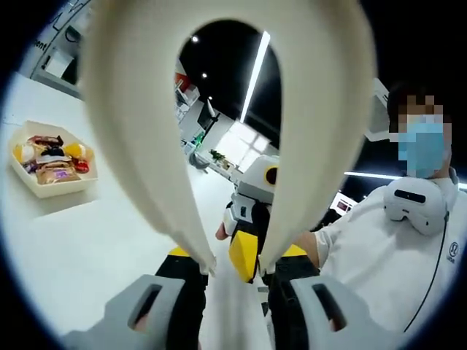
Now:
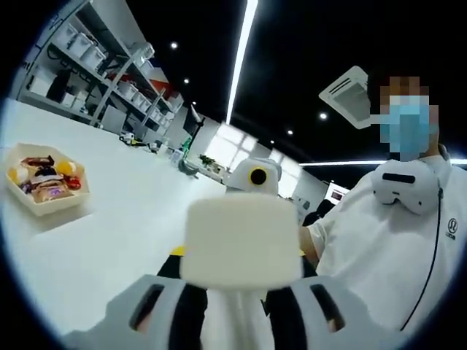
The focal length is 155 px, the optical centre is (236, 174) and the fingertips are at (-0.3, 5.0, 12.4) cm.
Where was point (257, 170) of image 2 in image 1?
[273, 168]
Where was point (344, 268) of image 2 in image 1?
[347, 280]
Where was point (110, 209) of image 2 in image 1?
[119, 198]
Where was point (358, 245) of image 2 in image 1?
[363, 257]
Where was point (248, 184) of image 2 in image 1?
[263, 182]
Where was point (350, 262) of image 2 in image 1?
[353, 275]
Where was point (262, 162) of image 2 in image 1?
[279, 161]
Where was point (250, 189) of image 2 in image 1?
[265, 188]
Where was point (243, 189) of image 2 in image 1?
[258, 187]
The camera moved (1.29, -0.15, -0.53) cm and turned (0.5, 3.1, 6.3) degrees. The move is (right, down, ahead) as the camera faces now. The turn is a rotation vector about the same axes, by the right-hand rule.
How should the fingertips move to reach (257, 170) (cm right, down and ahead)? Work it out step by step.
Same point in image 1: (273, 168)
Lens distortion: small
Corrected for the turn = (273, 168) rotated by (-0.5, -3.1, -6.3) degrees = (263, 166)
Shift in x = 263 - 257 = 6 px, too small to triangulate
Depth ≈ 21.9 cm
Right of the camera = (x - centre x) · depth / focal length = (257 - 236) · 21.9 / 155 = 3.0 cm
Down from the camera = (y - centre y) · depth / focal length = (170 - 174) · 21.9 / 155 = -0.6 cm
From the fingertips = (right, down, depth) - fingertips = (3.0, -0.6, 21.9) - (-0.3, 5.0, 12.4) = (3.3, -5.6, 9.5) cm
Between the fingers? no
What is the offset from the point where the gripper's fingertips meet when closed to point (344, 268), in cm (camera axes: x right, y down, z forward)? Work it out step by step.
Same point in image 1: (347, 280)
Lens distortion: too large to triangulate
Depth ≈ 19.7 cm
Right of the camera ≈ 20.5 cm
Down from the camera ≈ 17.9 cm
From the fingertips = (right, down, depth) - fingertips = (20.5, 17.9, 19.7) - (-0.3, 5.0, 12.4) = (20.8, 12.9, 7.3) cm
Between the fingers? no
